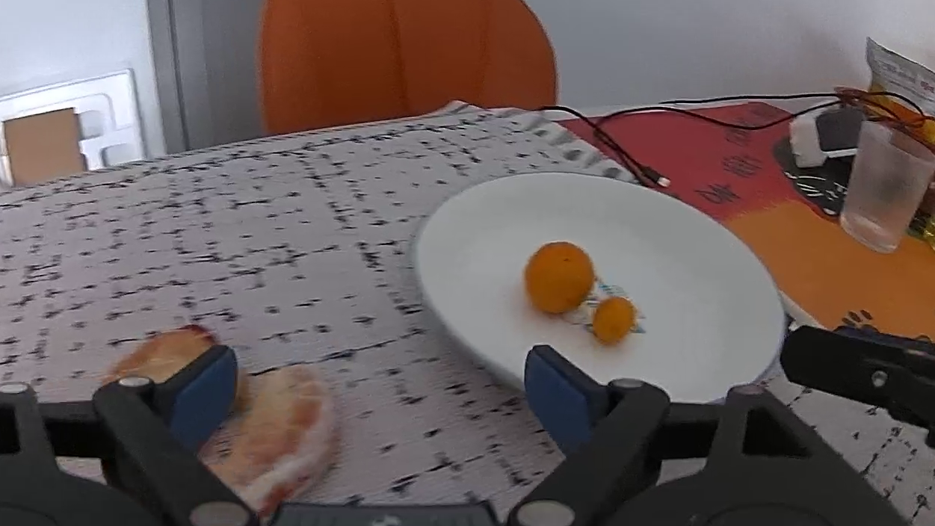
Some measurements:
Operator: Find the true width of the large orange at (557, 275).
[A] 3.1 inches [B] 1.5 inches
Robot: B
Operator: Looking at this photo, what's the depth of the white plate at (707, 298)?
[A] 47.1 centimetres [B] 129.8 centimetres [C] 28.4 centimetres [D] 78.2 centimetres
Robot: C
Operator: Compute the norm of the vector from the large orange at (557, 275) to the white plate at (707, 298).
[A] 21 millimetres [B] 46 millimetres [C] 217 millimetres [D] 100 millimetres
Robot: D
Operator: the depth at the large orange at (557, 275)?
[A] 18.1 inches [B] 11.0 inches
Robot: B
